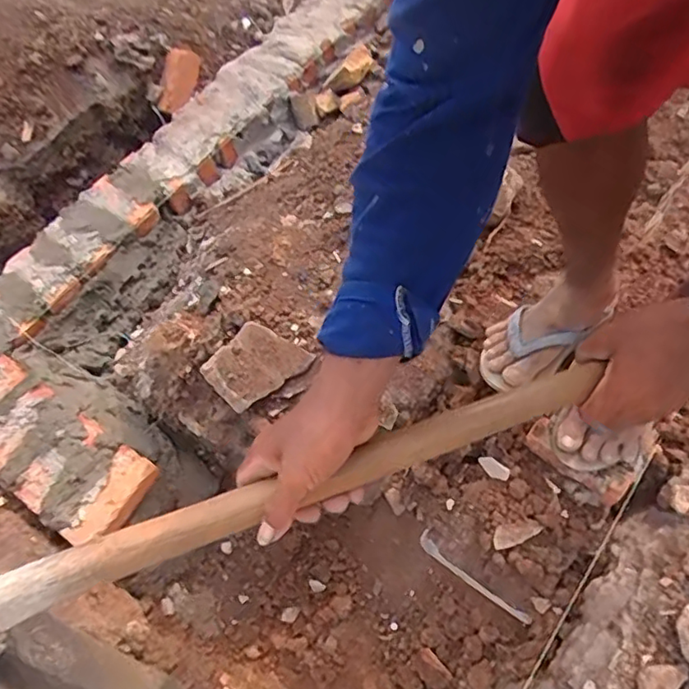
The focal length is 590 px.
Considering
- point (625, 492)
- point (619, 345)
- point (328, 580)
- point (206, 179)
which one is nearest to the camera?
point (619, 345)

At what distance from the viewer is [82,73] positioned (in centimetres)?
133.8

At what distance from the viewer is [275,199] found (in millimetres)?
1113

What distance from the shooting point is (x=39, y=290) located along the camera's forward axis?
117.5 centimetres

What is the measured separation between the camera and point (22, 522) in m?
0.947

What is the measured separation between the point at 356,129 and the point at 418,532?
2.377ft

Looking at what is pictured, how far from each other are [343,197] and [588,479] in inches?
23.25

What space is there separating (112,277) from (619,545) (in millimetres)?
1054

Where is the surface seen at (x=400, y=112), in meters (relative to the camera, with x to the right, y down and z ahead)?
(0.038, -0.158, 0.402)

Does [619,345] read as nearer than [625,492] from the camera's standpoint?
Yes

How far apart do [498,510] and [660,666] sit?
10.67 inches

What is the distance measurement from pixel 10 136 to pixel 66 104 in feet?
0.456

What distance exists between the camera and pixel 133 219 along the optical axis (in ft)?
4.090

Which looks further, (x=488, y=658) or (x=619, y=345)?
(x=488, y=658)

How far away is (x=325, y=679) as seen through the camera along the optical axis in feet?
3.314

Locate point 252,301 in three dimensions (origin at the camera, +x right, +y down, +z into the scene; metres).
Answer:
(-0.141, -0.066, 0.899)

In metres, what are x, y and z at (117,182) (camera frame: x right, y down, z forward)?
(-0.502, -0.356, 1.301)

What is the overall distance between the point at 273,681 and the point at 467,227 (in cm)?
91.3

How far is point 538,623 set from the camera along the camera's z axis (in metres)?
0.878

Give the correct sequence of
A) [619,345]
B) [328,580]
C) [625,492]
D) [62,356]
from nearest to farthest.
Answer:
[619,345]
[625,492]
[328,580]
[62,356]

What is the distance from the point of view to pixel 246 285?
922mm

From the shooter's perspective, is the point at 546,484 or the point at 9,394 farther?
the point at 9,394

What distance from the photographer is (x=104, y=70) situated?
1.370 metres
